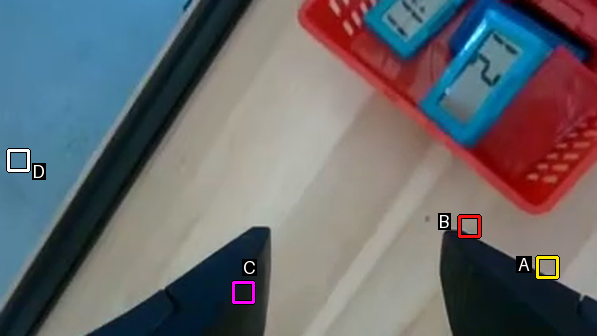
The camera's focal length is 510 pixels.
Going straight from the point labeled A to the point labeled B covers 4cm.
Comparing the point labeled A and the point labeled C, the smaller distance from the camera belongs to the point labeled C.
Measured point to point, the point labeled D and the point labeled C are 150cm apart.
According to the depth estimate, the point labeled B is 28cm from the camera.
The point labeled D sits 138cm from the camera.
